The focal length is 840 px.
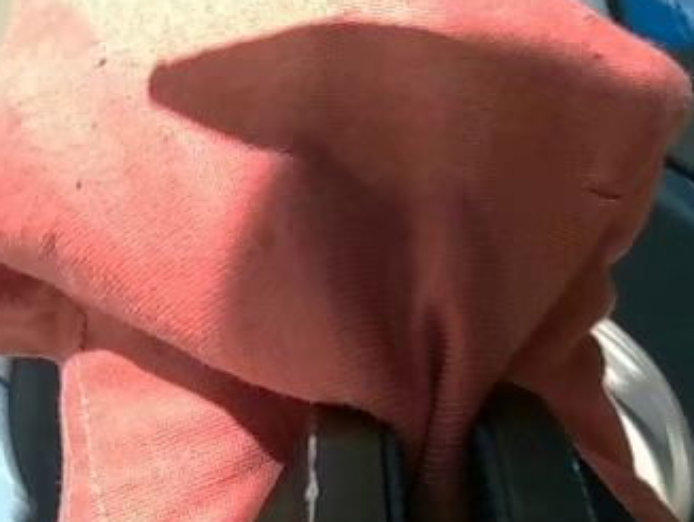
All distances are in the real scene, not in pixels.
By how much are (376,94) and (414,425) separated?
39 mm

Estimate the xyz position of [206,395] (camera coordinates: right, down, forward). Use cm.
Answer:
(-1.8, 1.7, 10.6)

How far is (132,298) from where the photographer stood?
0.330 ft

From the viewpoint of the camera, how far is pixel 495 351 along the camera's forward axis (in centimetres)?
10.0

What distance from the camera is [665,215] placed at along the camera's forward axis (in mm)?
321

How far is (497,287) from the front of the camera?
0.100 metres

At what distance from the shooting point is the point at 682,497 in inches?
14.84

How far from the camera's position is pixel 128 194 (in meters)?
0.103

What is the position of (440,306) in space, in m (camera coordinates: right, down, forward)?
(0.011, 0.005, 0.099)

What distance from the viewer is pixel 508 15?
0.327 ft

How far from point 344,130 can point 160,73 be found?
0.085 ft

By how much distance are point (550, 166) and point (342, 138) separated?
0.98 inches

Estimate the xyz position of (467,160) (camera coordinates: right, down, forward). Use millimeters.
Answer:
(14, -12, 99)

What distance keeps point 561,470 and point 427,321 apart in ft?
0.074

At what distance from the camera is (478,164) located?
9.9 cm

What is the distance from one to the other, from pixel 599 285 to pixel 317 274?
0.038 m

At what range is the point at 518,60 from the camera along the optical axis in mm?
98

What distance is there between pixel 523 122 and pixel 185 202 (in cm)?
4.1
